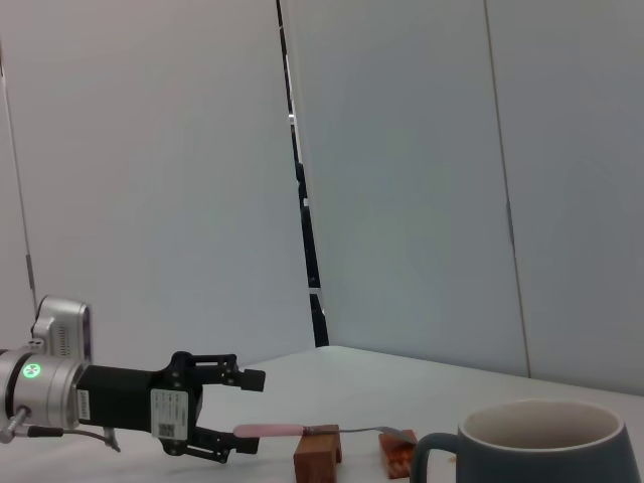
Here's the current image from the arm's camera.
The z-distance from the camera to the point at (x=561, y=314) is 0.649 m.
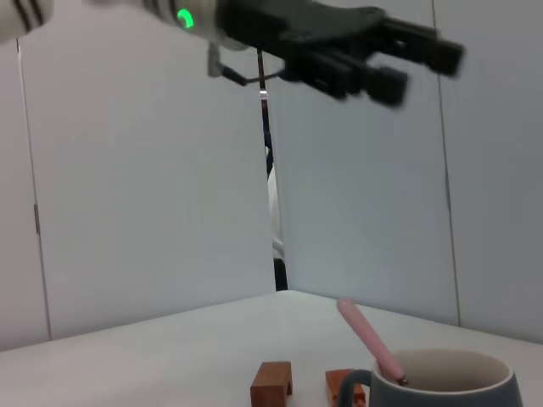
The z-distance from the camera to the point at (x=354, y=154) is 0.807 m.
